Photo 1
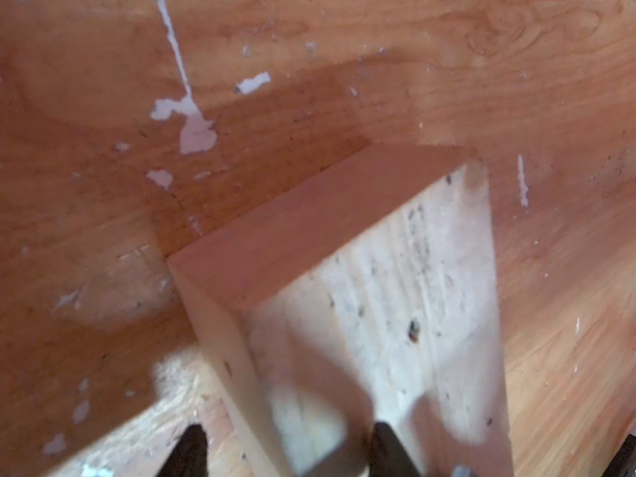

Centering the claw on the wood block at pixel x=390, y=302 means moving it 0.9 inches right and 1.2 inches up.
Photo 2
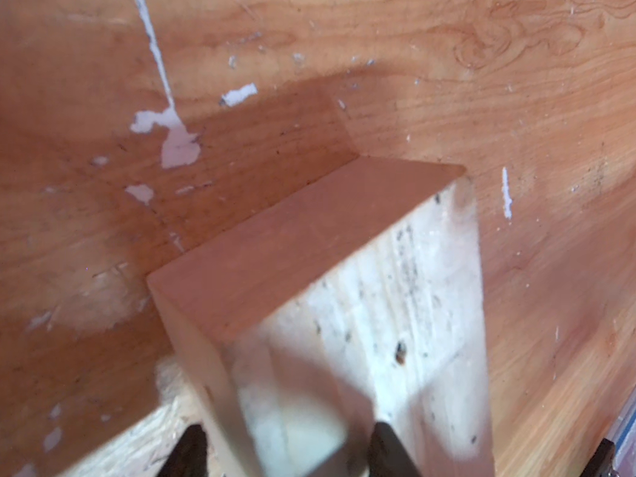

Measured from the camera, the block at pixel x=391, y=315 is 3.6 inches away.
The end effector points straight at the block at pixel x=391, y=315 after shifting 0.9 inches right and 1.1 inches up.
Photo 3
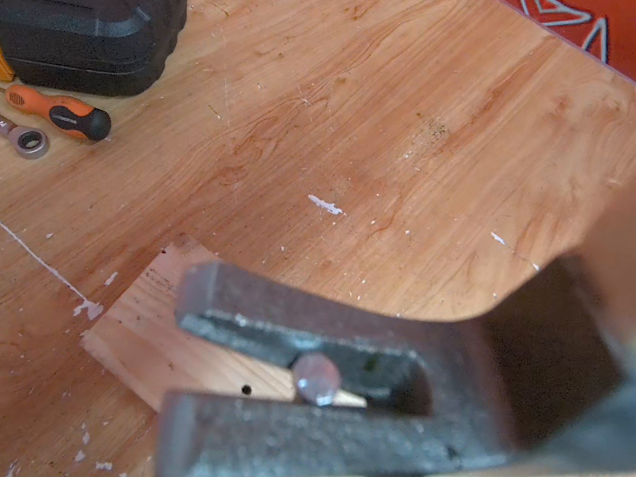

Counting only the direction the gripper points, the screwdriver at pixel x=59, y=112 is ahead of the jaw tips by 9.2 inches.
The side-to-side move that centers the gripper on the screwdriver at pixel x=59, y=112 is 6.5 inches left.
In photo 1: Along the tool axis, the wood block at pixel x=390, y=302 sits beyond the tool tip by 0.4 inches.
